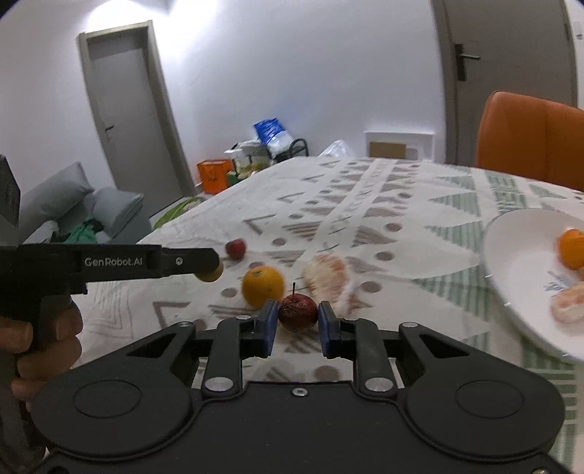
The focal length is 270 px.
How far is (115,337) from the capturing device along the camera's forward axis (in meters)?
0.222

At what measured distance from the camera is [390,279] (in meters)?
0.239

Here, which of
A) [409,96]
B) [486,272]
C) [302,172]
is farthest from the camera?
[409,96]

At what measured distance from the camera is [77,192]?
4.877 feet

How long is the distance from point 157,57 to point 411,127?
238.8cm

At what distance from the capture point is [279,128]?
1.952 metres

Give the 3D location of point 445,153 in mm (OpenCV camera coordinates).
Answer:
(898, -541, 1448)

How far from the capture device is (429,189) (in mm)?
372

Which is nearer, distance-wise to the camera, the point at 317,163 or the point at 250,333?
the point at 250,333

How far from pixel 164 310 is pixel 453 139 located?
169.0 centimetres

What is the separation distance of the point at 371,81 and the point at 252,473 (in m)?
1.825

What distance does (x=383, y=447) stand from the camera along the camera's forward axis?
3.7 cm

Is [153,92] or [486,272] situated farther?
[153,92]

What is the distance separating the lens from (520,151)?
499 millimetres

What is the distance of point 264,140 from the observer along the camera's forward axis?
6.189 feet

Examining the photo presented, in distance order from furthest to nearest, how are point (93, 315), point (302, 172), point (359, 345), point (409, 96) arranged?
point (409, 96), point (302, 172), point (93, 315), point (359, 345)

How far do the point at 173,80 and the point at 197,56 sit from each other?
39.6cm

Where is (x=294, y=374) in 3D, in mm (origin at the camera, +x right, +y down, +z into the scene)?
(-4, 94, 176)

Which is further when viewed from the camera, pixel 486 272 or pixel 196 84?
pixel 196 84

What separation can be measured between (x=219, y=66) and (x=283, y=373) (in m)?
2.474

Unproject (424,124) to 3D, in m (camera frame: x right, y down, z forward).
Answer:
(0.763, -0.713, 1.437)

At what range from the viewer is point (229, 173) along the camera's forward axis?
7.736 ft

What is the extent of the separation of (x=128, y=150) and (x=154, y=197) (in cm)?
56.2
